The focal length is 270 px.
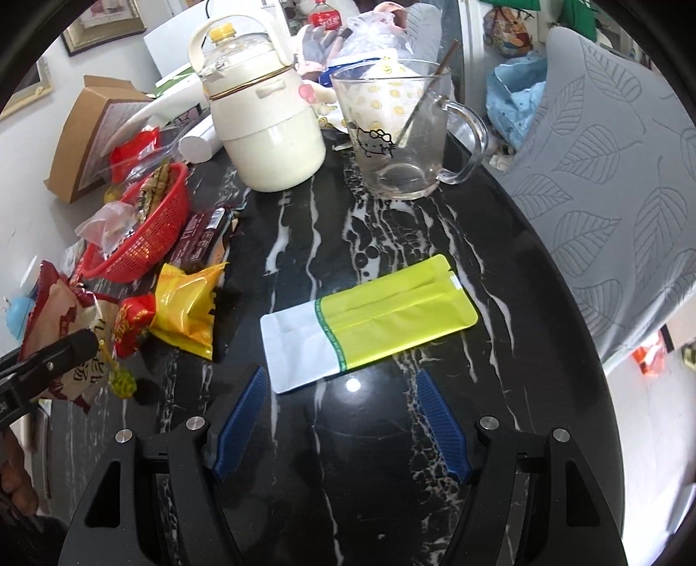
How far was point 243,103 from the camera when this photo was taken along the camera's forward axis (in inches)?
6.44

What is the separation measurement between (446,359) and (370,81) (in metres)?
0.17

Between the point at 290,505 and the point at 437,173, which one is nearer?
the point at 290,505

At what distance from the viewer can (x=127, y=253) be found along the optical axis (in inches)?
7.55

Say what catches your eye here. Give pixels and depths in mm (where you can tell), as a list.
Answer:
- small red packet (135, 322): 170 mm
- glass mug (400, 130)
- brown packet (196, 233): 213 mm
- yellow packet (187, 304): 163 mm
- cream kettle (270, 113): 176 mm
- table (392, 457): 119 mm

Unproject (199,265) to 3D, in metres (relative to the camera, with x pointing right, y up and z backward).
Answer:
(-0.117, 0.026, -0.196)

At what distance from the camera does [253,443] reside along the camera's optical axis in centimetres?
13.6

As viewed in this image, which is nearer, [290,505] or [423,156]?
[290,505]

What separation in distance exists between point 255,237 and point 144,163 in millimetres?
394

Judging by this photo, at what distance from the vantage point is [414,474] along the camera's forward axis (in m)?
0.11

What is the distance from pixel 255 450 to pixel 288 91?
262 mm

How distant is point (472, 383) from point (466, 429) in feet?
0.22

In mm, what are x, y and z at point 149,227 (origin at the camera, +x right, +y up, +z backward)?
(-182, 66, -198)

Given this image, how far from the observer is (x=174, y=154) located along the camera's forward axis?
1.195 ft

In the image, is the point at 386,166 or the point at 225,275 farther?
the point at 225,275

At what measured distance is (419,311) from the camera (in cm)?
15.0

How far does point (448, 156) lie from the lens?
0.24 meters

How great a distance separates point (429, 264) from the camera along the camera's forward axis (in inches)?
6.52
